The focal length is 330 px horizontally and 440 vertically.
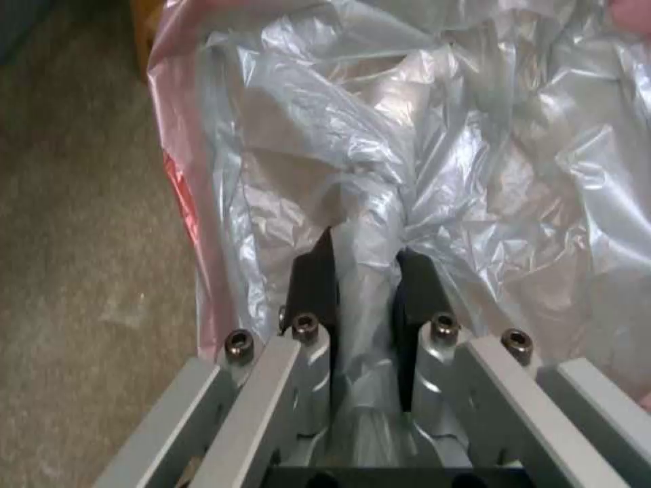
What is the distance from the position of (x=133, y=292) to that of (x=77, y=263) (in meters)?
0.066

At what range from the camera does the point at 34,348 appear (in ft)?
1.141

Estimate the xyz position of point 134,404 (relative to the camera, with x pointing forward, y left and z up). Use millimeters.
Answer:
(342, 200, -125)

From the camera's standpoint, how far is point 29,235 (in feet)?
1.208

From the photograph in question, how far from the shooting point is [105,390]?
343 millimetres

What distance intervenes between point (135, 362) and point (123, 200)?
5.68 inches

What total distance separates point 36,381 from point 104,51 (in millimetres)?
317

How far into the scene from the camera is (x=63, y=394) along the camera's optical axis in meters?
0.338

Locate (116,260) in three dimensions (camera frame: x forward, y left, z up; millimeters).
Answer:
(380, 243, -15)

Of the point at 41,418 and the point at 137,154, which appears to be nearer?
the point at 41,418

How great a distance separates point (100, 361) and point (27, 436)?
0.257 ft

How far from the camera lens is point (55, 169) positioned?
1.228 ft

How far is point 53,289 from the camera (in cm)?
36.3

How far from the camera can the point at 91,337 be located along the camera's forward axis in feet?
1.170

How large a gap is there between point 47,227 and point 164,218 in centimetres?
12.1

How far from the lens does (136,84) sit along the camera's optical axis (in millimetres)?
435

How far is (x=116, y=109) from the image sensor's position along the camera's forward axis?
41.2 centimetres

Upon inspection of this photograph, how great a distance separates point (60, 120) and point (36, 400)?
0.236m

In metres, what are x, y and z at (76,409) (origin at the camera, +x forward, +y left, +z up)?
(0.335, 0.255, -0.127)
